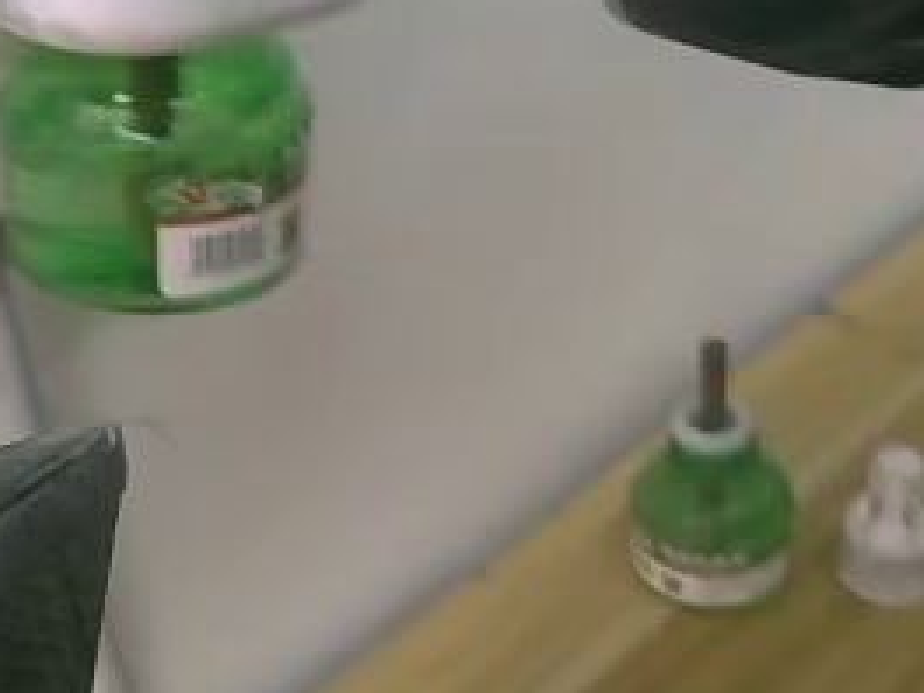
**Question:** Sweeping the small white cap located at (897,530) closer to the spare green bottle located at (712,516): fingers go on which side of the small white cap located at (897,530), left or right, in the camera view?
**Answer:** right

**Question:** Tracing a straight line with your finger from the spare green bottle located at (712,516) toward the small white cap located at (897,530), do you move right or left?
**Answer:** right

